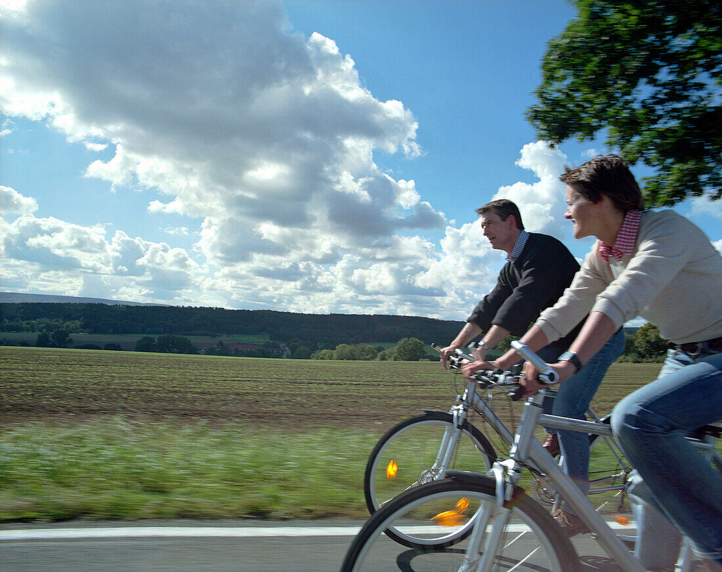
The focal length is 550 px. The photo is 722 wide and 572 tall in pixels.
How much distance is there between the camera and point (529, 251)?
11.9ft

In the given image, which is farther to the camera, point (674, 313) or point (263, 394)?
point (263, 394)

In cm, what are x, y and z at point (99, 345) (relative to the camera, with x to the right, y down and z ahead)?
(-2995, 676, 6272)

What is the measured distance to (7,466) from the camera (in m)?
4.38

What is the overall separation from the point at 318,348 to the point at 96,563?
57165 mm

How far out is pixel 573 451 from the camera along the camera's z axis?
119 inches

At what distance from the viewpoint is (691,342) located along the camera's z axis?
2.16m

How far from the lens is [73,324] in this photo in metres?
62.8

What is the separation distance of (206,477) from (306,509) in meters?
1.10

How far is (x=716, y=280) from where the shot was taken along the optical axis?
6.67 ft

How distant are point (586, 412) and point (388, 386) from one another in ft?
95.0

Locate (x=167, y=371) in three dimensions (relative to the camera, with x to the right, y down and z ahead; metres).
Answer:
(-13.71, 6.05, 38.84)

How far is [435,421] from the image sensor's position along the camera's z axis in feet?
11.3

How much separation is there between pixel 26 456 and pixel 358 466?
113 inches

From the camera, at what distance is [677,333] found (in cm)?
216

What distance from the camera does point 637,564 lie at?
6.32ft

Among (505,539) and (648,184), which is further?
(648,184)

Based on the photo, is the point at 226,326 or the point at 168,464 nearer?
the point at 168,464

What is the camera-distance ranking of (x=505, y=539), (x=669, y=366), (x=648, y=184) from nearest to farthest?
(x=505, y=539), (x=669, y=366), (x=648, y=184)

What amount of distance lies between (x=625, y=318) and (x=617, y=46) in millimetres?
6776

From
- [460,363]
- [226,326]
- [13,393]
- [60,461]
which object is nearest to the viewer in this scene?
[460,363]

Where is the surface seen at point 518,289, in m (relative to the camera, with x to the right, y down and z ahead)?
(1.00, 0.03, 3.50)

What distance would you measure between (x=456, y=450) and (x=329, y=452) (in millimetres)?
2385
